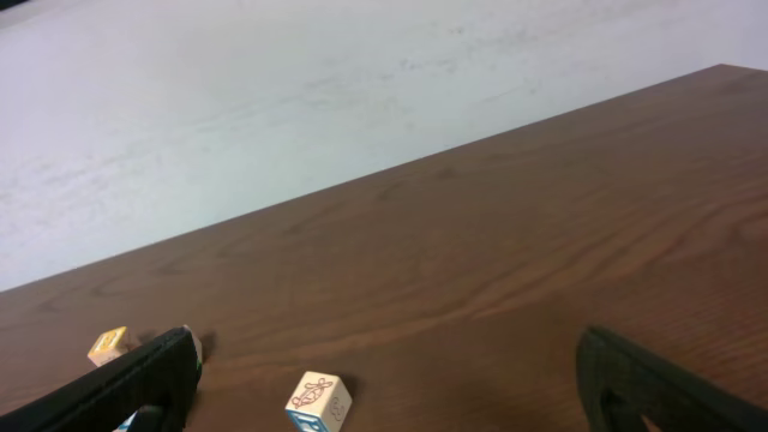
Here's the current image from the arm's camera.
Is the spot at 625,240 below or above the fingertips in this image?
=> above
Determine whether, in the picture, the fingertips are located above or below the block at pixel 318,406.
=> above
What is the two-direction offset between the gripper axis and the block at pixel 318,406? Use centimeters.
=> left by 4.1 cm / down by 14.9 cm
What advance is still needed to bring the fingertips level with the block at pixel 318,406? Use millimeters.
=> about 107 mm
